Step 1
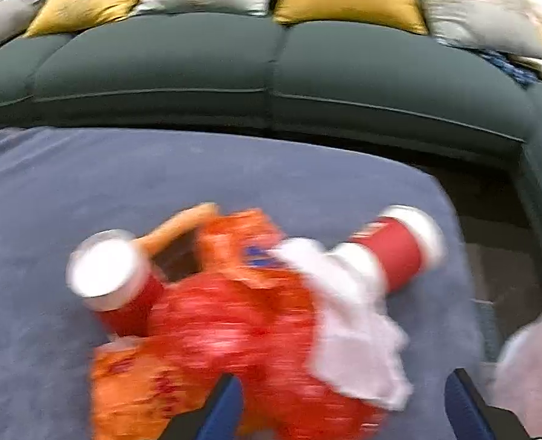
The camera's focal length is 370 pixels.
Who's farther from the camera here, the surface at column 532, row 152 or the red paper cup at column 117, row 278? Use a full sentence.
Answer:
Comparing the red paper cup at column 117, row 278 and the surface at column 532, row 152, the more distant object is the surface at column 532, row 152.
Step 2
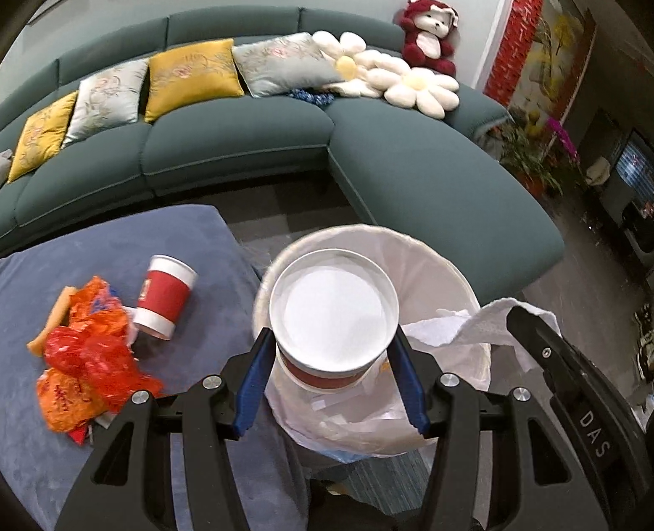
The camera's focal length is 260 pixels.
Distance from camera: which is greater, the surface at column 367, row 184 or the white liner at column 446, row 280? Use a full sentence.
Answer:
Comparing the white liner at column 446, row 280 and the surface at column 367, row 184, the more distant object is the surface at column 367, row 184.
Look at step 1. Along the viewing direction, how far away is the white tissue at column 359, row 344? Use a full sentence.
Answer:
The white tissue at column 359, row 344 sits 7.5 inches from the camera.
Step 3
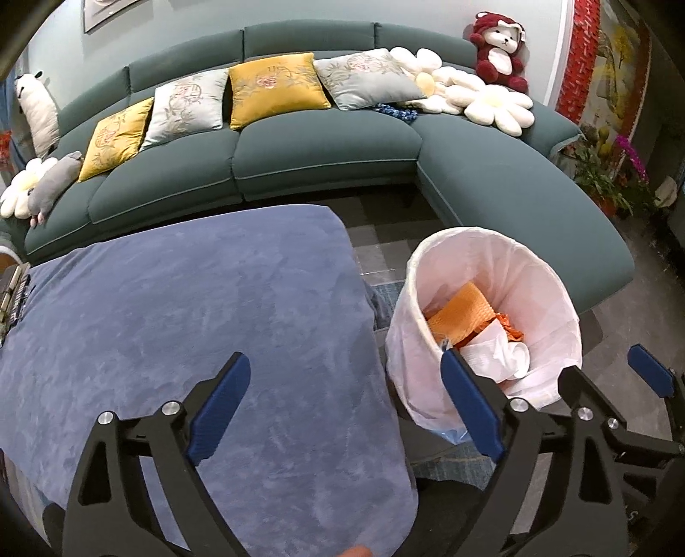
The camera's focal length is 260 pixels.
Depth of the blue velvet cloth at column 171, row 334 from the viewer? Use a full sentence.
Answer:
From the viewpoint of this photo, the blue velvet cloth at column 171, row 334 is 12.1 inches away.
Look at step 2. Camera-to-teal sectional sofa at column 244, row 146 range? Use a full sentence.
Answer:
The teal sectional sofa at column 244, row 146 lies at roughly 30.2 inches from the camera.
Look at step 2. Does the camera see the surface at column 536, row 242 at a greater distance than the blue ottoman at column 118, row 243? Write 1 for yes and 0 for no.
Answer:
1
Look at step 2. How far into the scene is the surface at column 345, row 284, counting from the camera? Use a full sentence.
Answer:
From where the picture was taken, the surface at column 345, row 284 is about 4.0 inches away.
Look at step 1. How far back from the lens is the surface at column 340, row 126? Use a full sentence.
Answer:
Along the camera's viewing axis, the surface at column 340, row 126 is 35.5 inches out.
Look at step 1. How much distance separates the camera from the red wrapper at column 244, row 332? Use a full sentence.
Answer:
In camera coordinates, the red wrapper at column 244, row 332 has a depth of 7.4 inches.
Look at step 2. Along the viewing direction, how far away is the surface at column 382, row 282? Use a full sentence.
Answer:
The surface at column 382, row 282 sits 4.0 inches from the camera.
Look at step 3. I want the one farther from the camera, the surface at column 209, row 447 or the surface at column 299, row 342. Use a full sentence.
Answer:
Of the surface at column 209, row 447 and the surface at column 299, row 342, the one farther from the camera is the surface at column 299, row 342.
